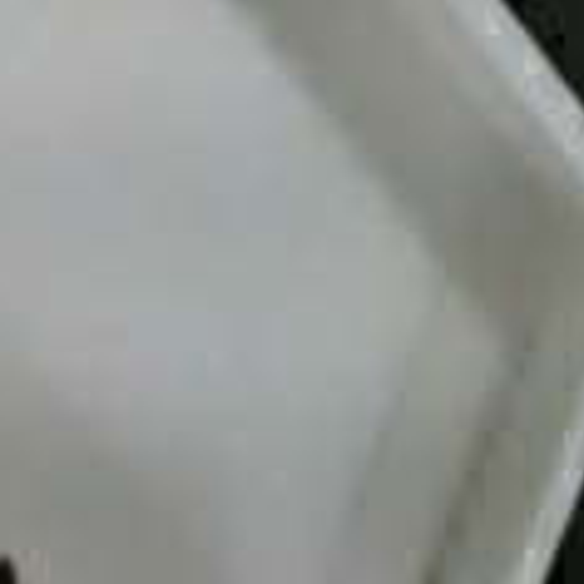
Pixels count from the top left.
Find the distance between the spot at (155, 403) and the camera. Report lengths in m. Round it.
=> Around 0.16 m.
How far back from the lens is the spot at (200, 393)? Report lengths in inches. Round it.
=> 6 in, roughly.
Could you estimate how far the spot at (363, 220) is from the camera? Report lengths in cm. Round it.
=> The spot at (363, 220) sits about 17 cm away.
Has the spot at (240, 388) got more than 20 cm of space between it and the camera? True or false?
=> false
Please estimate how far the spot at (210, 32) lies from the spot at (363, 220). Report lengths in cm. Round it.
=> I get 4 cm.
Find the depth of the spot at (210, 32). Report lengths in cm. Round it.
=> 16 cm.
